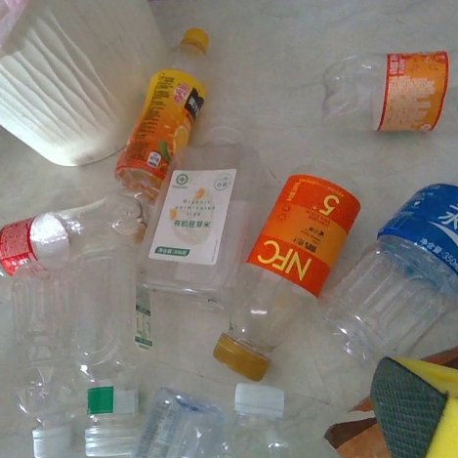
Query: If some code reports x(the yellow-capped bottle at (177, 92)) < x(the blue-labelled bottle at (431, 256)) for this photo, which way across the image, left or right, does its x-axis run?
1: right 2: left
Result: 1
Query: Which direction would be a mistaken instruction for sliding from the yellow-capped bottle at (177, 92) over to the blue-labelled bottle at (431, 256) in this image, right or left?
1: right 2: left
Result: 2
Query: Trimming the image from the top edge downward, which of the yellow-capped bottle at (177, 92) or the blue-labelled bottle at (431, 256) stays visible longer?
1: the yellow-capped bottle 2: the blue-labelled bottle
Result: 2
